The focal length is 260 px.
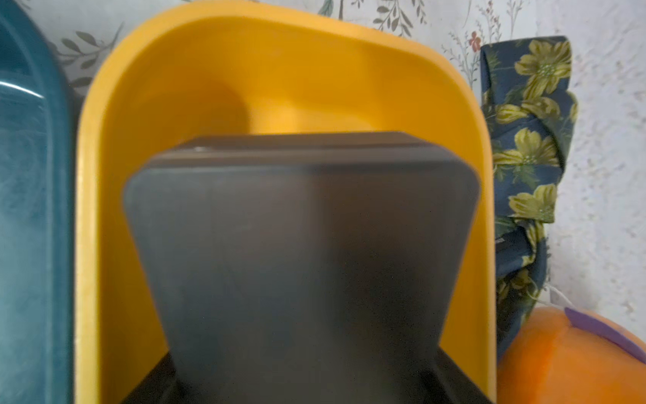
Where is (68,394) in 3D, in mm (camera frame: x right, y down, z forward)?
(-73, 51, 70)

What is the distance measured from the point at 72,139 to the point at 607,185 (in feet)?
1.297

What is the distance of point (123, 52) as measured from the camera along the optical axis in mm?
70

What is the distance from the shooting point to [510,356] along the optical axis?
0.631 ft

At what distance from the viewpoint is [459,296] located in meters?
0.152

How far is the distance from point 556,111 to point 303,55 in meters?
0.192

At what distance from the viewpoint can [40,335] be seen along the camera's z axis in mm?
110

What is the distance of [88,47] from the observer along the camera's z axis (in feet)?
0.390

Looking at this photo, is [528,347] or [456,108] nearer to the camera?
[456,108]

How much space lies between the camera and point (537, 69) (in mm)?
205

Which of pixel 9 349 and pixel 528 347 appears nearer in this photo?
pixel 9 349

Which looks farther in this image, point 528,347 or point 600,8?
point 600,8

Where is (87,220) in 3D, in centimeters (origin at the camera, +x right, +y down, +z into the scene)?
(-6.2, 0.4, 6.3)

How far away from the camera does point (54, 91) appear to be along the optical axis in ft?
0.228

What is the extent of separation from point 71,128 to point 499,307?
0.254 meters

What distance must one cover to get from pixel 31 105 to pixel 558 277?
17.60 inches

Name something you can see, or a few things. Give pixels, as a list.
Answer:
- held black case (298, 226)

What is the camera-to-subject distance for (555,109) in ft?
0.626
